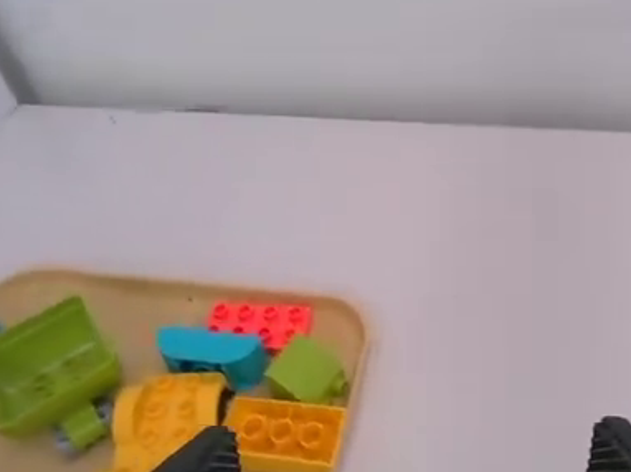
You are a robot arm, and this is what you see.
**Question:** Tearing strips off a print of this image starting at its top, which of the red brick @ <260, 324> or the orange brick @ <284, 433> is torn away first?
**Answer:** the red brick

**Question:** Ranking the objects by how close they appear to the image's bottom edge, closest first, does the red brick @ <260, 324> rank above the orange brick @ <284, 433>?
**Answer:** no

